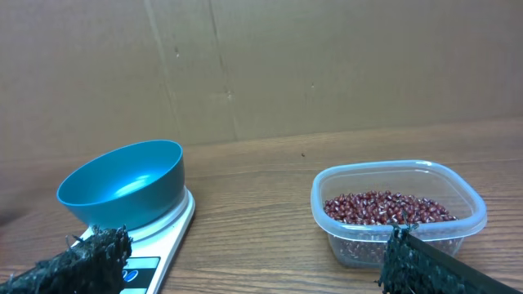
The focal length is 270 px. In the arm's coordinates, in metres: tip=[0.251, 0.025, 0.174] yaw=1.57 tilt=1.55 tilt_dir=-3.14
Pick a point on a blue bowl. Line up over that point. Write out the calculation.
Blue bowl: at (133, 196)
Spot straight below the gripper: below the image
Error right in the image ≈ -0.163 m
Error up in the image ≈ 0.180 m
Image right, in the arm's axes = (cos(yaw), sin(yaw)) = (cos(1.57), sin(1.57)) = (0.001, 1.000)
Image up, in the arm's axes = (-sin(yaw), cos(yaw)) = (-1.000, 0.001)
Move = error right × image right + error up × image up = -0.163 × (0.001, 1.000) + 0.180 × (-1.000, 0.001) = (-0.180, -0.163) m
Goal = tip + move = (0.251, 0.025) + (-0.180, -0.163) = (0.071, -0.138) m
Distance to move = √((-0.180)² + (-0.163)²) = 0.243 m
Lined up already (within 0.02 m)? 0.243 ≥ 0.02, so no
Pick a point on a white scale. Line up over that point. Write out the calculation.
White scale: at (157, 237)
Spot straight below the gripper: below the image
Error right in the image ≈ -0.162 m
Error up in the image ≈ 0.189 m
Image right, in the arm's axes = (cos(yaw), sin(yaw)) = (cos(1.57), sin(1.57)) = (0.001, 1.000)
Image up, in the arm's axes = (-sin(yaw), cos(yaw)) = (-1.000, 0.001)
Move = error right × image right + error up × image up = -0.162 × (0.001, 1.000) + 0.189 × (-1.000, 0.001) = (-0.189, -0.162) m
Goal = tip + move = (0.251, 0.025) + (-0.189, -0.162) = (0.062, -0.137) m
Distance to move = √((-0.189)² + (-0.162)²) = 0.249 m
Lined up already (within 0.02 m)? 0.249 ≥ 0.02, so no
